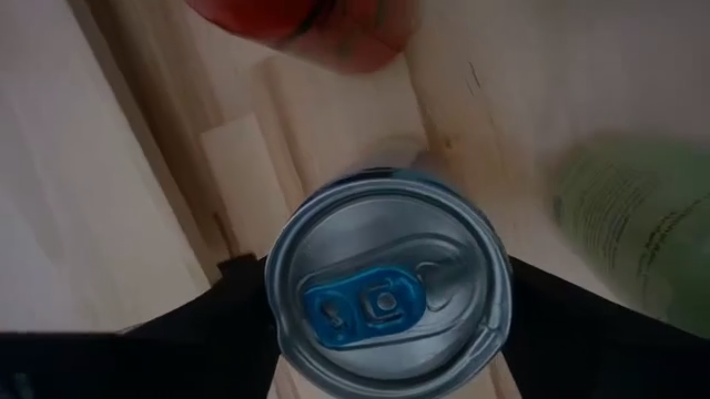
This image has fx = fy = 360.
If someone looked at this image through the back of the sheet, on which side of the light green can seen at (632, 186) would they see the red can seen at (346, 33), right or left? right
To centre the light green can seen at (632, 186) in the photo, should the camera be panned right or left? right
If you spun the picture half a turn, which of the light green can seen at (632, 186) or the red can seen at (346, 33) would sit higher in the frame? the light green can
